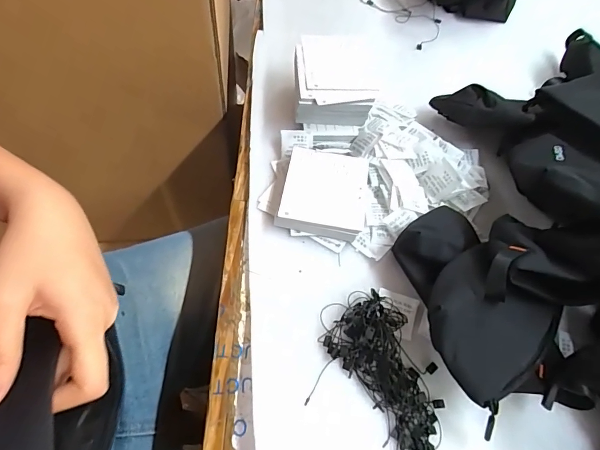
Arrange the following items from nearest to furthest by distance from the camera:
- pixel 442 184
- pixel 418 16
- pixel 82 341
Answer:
1. pixel 82 341
2. pixel 442 184
3. pixel 418 16

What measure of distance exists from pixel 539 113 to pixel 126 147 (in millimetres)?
593

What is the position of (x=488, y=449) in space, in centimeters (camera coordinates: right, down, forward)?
(16.2, 19.2, 32.7)

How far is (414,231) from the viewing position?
0.385 m

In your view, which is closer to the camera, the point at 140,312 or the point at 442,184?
the point at 140,312

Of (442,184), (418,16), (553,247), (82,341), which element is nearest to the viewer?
(82,341)

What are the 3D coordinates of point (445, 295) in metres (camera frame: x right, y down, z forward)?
(0.122, 0.059, 0.322)

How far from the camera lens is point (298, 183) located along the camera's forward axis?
431 millimetres

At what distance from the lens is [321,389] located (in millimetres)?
331

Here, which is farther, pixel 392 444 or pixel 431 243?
pixel 431 243

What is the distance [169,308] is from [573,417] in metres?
0.415

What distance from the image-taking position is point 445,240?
0.378 metres

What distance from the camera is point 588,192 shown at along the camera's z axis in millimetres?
336

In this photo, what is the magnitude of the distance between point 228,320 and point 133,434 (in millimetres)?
139

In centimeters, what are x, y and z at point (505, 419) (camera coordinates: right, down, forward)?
(18.3, 17.3, 33.9)

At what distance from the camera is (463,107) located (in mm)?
490

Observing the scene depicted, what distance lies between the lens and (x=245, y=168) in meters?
0.471

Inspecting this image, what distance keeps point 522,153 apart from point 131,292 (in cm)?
45.5

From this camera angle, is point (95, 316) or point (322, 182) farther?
point (322, 182)

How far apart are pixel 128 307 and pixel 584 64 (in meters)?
0.725

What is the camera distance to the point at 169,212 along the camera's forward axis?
0.698 metres

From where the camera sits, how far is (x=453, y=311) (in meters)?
0.309

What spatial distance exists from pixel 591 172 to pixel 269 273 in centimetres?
32.5
